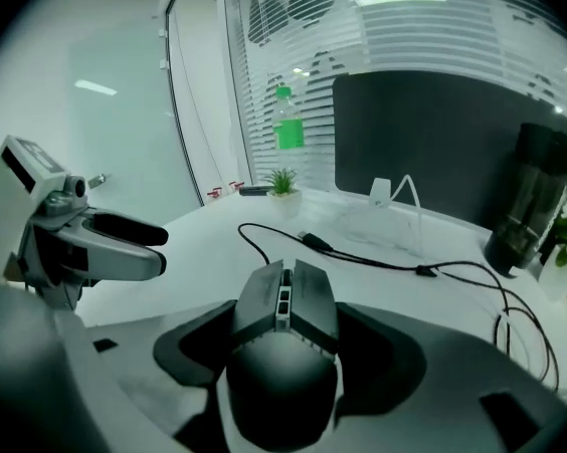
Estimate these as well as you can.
pixel column 275, row 272 vs pixel column 320, row 338, which is further away
1: pixel column 320, row 338
2: pixel column 275, row 272
Answer: 2
Estimate depth: pixel column 305, row 282.
1: 21.4 cm
2: 10.5 cm
3: 43.8 cm
Answer: 2
How far is pixel column 393, row 191 from me, looking through this camera?
1: 34.5 cm
2: 24.6 cm
Answer: 2
Which is the more faraway one, pixel column 315, row 293 or pixel column 252, row 325?
1: pixel column 315, row 293
2: pixel column 252, row 325
Answer: 1
Check whether the distance from the camera to pixel column 220, row 196 is below 300 cm.
1: Yes
2: No
Answer: 1
If I drew a straight line from pixel column 275, row 272 to pixel column 320, row 338, how long would it be?
1: 1.6 cm
2: 3.0 cm
3: 5.6 cm
Answer: 3
